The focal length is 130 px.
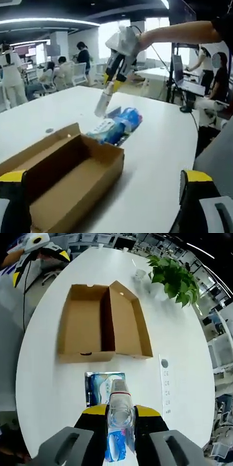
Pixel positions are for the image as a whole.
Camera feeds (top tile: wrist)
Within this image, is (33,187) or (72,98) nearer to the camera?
(33,187)

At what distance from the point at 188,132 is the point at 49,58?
392.5 cm

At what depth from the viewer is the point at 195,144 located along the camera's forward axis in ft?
1.579

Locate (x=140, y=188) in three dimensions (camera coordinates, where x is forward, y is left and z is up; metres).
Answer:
(0.317, -0.071, -0.196)

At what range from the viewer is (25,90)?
247.5 centimetres

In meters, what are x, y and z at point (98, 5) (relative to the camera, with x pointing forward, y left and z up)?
(3.584, 0.547, 4.132)

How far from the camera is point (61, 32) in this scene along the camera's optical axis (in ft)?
18.144

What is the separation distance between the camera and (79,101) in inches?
36.08

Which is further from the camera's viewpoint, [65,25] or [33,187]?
[65,25]

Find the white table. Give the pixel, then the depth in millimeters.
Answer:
[159,157], 426 millimeters

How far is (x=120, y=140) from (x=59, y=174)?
0.263 meters

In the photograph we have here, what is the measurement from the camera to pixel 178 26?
0.946 ft

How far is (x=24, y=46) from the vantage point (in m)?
2.404

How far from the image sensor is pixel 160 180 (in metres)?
0.339

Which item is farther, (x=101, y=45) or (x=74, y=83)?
(x=101, y=45)

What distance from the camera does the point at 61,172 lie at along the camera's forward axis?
0.339 metres

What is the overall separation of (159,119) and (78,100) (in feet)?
1.933

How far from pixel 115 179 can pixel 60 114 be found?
0.542m
